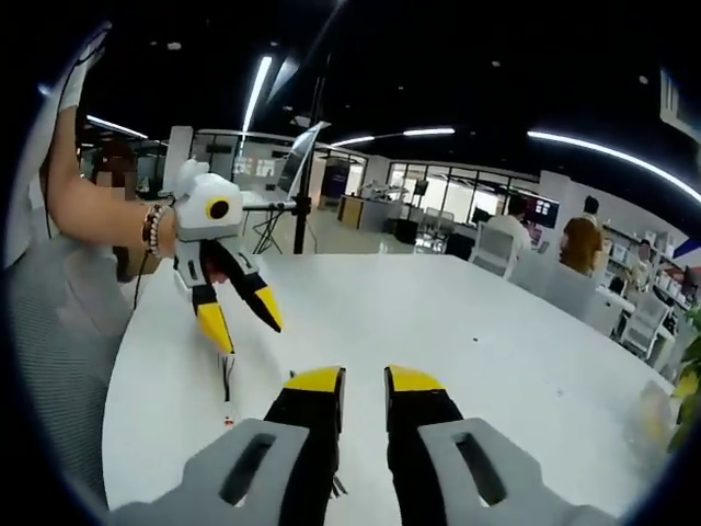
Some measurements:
I'm trying to tell which is farther from the camera, the point at (496, 294) or the point at (369, 243).
The point at (369, 243)
Which one's further back, the point at (359, 155) or the point at (391, 347)?
The point at (359, 155)
Give the depth of the point at (450, 391) relative to the camera.
10.5 in
